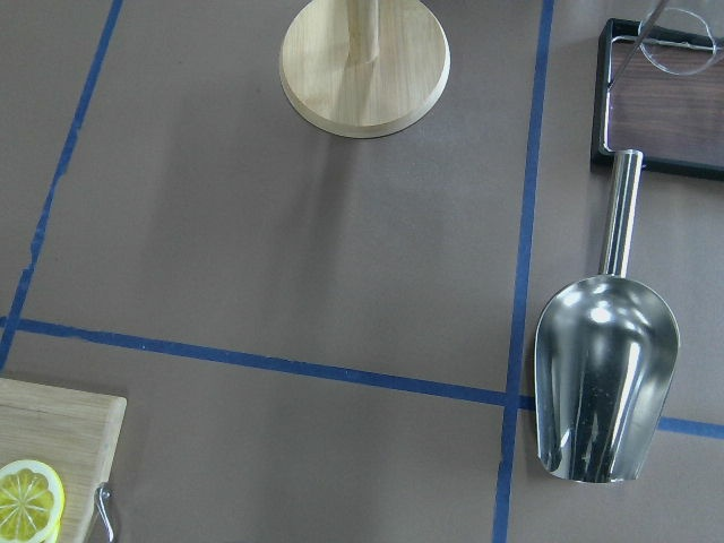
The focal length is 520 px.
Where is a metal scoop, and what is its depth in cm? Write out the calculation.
Position in the image: (606, 334)
Edges: (541, 316), (673, 316)
Size in the image = 673 - 541 = 132 px
True size ~ 8.8 cm
Depth = focal length * true size / size in the image = 520 * 8.8 / 132 = 34.7 cm
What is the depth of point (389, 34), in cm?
46.5
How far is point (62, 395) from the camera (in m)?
0.394
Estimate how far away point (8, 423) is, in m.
0.389
